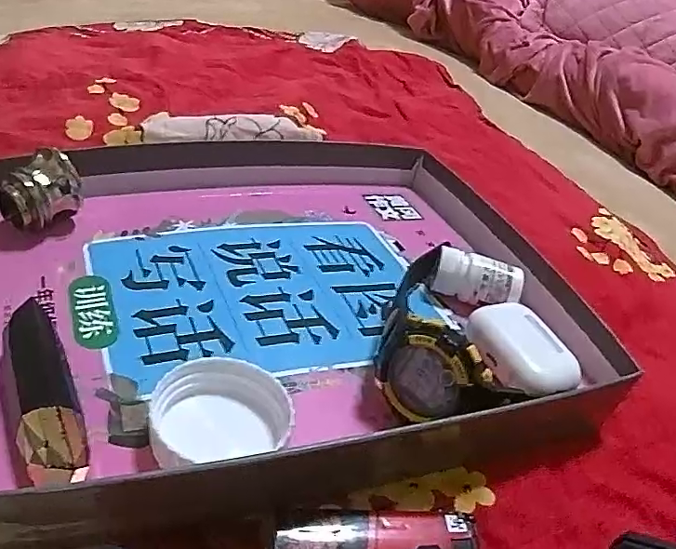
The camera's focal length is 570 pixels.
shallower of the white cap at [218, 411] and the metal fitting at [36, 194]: the white cap
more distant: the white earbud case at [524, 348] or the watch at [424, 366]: the white earbud case
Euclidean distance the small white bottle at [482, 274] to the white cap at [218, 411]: 0.157 metres
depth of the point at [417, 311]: 0.289 metres
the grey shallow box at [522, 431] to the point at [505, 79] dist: 0.762 metres
